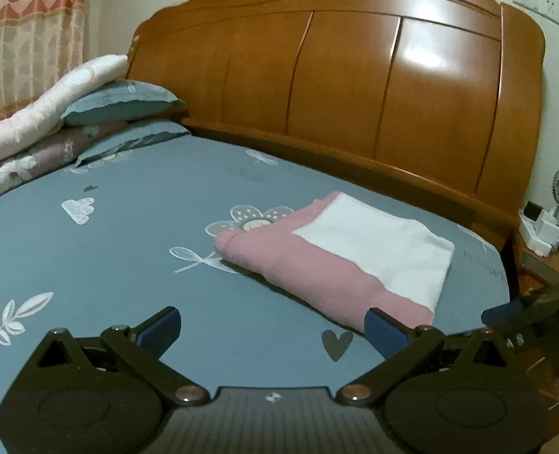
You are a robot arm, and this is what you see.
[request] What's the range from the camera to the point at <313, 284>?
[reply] roughly 0.303m
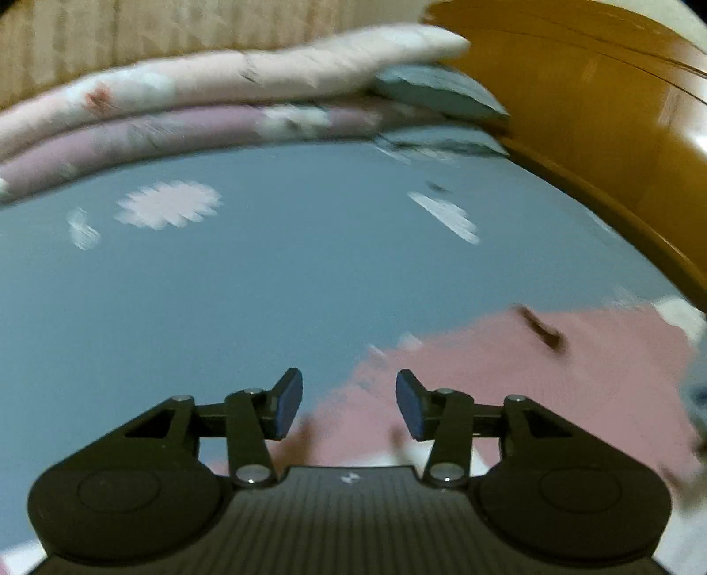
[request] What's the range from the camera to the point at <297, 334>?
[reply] roughly 0.244m
